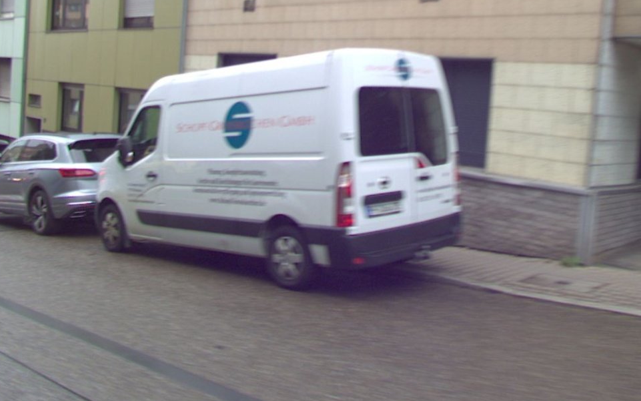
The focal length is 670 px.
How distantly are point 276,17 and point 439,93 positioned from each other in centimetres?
556

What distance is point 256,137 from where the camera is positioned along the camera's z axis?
722cm

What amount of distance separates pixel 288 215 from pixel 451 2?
13.8 ft

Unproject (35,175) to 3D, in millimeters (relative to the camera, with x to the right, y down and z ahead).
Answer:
(-4785, -426, 11482)

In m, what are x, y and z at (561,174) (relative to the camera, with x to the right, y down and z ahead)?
(3.02, -0.31, 8.20)

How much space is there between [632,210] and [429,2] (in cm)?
398

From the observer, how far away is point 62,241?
35.8ft

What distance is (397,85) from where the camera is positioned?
6.73 metres

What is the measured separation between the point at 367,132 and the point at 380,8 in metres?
4.46

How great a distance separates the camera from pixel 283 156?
690 cm

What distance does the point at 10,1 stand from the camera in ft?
71.5

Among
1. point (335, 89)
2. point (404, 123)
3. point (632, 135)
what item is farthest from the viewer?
point (632, 135)

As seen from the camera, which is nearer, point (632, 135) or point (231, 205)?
point (231, 205)

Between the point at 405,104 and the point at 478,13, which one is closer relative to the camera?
the point at 405,104

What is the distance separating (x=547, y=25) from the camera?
8143 millimetres

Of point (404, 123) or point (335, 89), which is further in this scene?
point (404, 123)

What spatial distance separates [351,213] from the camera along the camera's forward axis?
6.40m

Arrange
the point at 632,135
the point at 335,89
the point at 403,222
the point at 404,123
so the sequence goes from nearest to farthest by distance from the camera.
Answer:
the point at 335,89
the point at 403,222
the point at 404,123
the point at 632,135

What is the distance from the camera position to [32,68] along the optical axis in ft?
66.1

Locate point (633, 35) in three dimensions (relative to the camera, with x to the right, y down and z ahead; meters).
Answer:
(3.75, -1.91, 7.62)

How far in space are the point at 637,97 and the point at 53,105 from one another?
1585cm

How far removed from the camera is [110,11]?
16.5 m

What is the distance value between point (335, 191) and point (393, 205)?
663 millimetres
